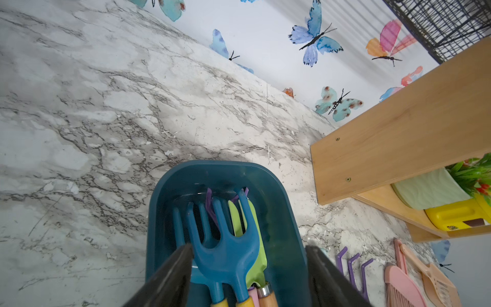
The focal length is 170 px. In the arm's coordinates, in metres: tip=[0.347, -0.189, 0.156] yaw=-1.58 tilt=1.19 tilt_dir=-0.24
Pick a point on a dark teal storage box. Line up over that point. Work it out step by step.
Dark teal storage box: pixel (181, 187)
Going straight down, the gripper lands at: (191, 273)
Offset right in the picture ≈ -0.029 m
Offset up in the picture ≈ 0.086 m
Picture right, in the arm's axes = (cos(yaw), sin(yaw)) = (cos(-1.58), sin(-1.58)) = (-0.009, -1.000)
Picture up, in the arm's axes = (-sin(yaw), cos(yaw)) = (1.000, -0.009)
Move = offset right × picture right + offset up × picture up = -0.029 × (-0.009, -1.000) + 0.086 × (1.000, -0.009) = (0.086, 0.028) m
Target = tip + move = (0.347, -0.189) + (0.086, 0.028) = (0.433, -0.161) m
Length of the move = √(0.086² + 0.028²) = 0.090 m
Lined up to begin with (within 0.02 m)? 0.090 ≥ 0.02, so no
